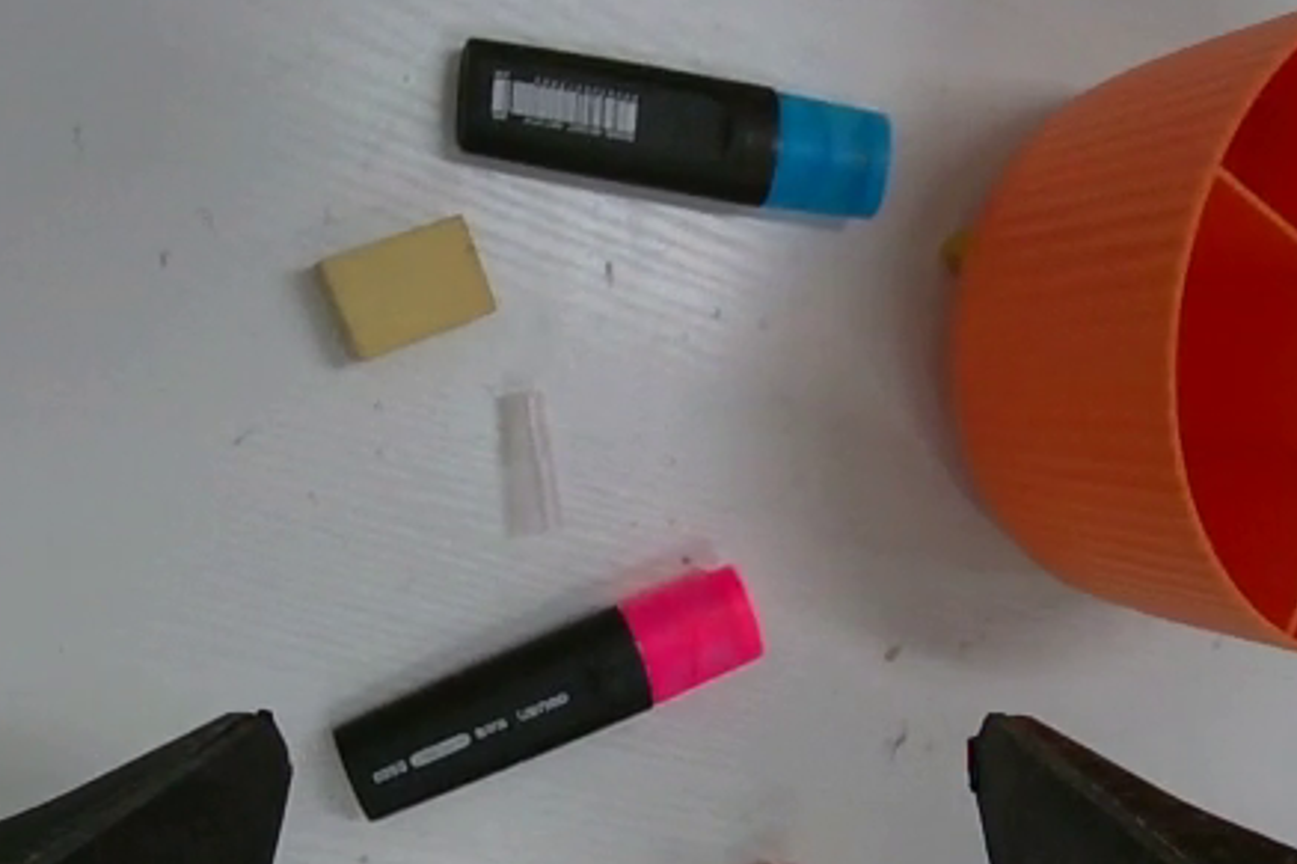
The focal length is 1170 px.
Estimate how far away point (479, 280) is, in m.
0.25
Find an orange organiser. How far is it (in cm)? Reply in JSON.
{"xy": [1289, 295], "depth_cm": 24.6}
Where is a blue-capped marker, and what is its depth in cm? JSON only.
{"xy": [675, 132], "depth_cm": 25.9}
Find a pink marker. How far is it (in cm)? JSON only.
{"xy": [681, 636], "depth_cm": 28.0}
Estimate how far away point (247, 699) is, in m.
0.26
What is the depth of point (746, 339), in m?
0.29
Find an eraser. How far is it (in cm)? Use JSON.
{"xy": [405, 289], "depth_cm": 24.4}
